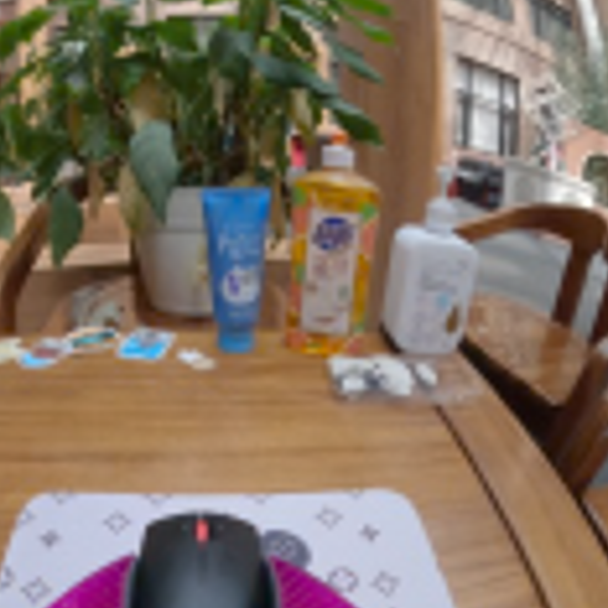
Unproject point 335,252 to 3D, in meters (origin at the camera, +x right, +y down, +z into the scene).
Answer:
(0.030, -0.049, 0.424)

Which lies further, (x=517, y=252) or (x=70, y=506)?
(x=517, y=252)

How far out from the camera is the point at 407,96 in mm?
1406

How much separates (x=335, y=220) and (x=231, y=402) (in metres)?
0.187

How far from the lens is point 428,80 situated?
54.34 inches

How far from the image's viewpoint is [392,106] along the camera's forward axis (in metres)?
1.424

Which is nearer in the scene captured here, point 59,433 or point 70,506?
point 70,506

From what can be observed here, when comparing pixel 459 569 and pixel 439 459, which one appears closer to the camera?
pixel 459 569

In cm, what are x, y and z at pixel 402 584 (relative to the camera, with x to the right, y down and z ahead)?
(6.4, 15.1, 21.7)

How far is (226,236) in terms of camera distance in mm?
415

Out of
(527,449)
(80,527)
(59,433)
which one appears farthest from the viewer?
(527,449)

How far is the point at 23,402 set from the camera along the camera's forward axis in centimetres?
33.1

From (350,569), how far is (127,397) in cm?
23.5

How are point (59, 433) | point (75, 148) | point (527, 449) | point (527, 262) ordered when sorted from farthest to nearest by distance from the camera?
1. point (527, 262)
2. point (75, 148)
3. point (527, 449)
4. point (59, 433)

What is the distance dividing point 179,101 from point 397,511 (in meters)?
0.829

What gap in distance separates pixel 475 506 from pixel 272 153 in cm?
73.5

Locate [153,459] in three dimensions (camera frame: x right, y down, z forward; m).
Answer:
(-0.103, 0.107, 0.290)

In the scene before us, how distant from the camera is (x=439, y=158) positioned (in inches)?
58.04

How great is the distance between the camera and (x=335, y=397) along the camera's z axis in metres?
0.394

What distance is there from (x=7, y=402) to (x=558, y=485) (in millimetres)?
477

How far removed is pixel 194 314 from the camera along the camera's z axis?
2.955 feet

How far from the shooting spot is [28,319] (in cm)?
127.3

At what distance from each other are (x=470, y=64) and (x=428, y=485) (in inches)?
304.72
